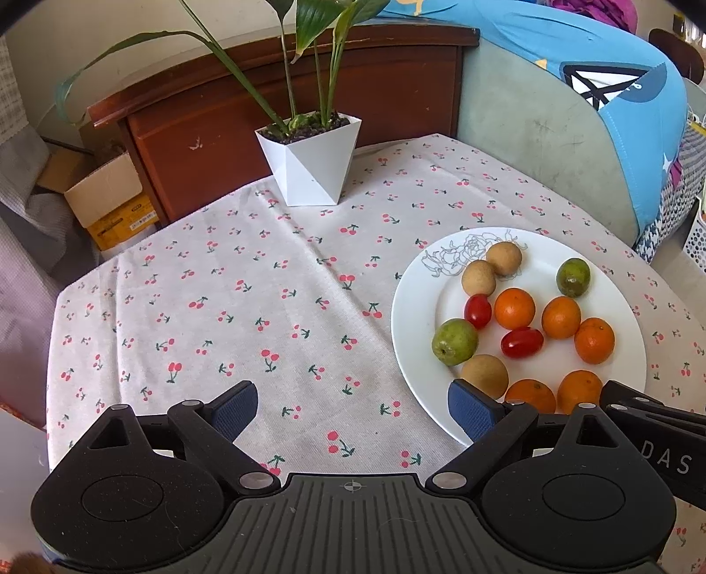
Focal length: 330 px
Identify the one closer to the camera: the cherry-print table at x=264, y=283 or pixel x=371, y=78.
the cherry-print table at x=264, y=283
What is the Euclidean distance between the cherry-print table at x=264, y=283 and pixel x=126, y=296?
15.2 centimeters
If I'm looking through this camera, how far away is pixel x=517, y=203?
31.8 centimeters
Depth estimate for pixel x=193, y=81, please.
23.8 centimeters
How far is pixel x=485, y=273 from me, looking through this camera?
22.2 centimeters
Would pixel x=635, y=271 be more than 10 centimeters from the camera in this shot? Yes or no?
yes
